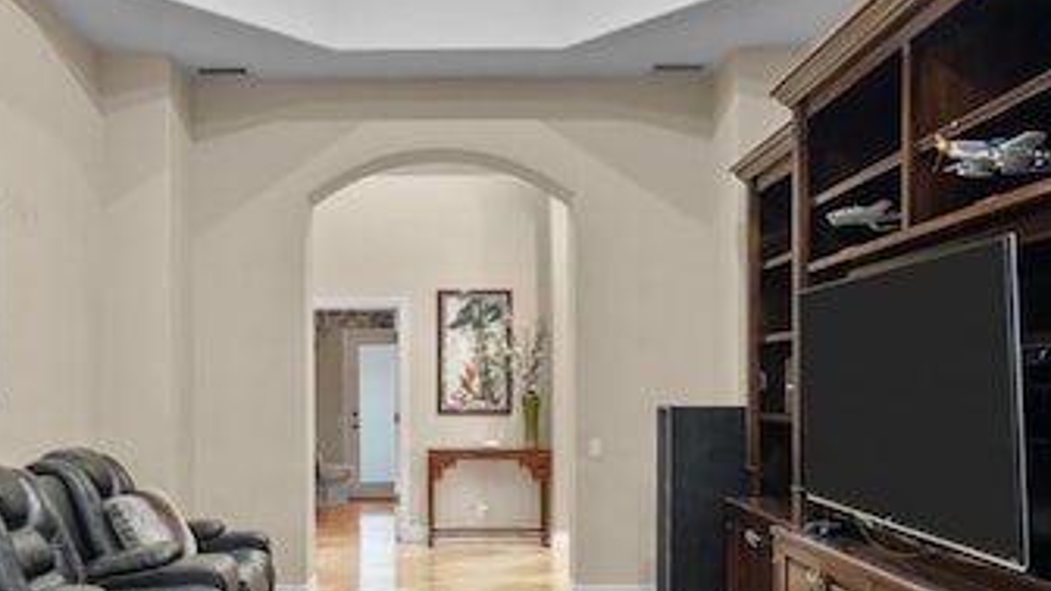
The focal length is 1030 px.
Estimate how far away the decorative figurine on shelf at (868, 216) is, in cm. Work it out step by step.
Endpoints: (828, 225), (899, 212)
Physical size ~ 27.8 cm
Size in pixels = sqrt((899 - 828)**2 + (225 - 212)**2) = 72 px
Depth = focal length * physical size / size in pixels = 1030 * 27.8 / 72 = 397.7 cm
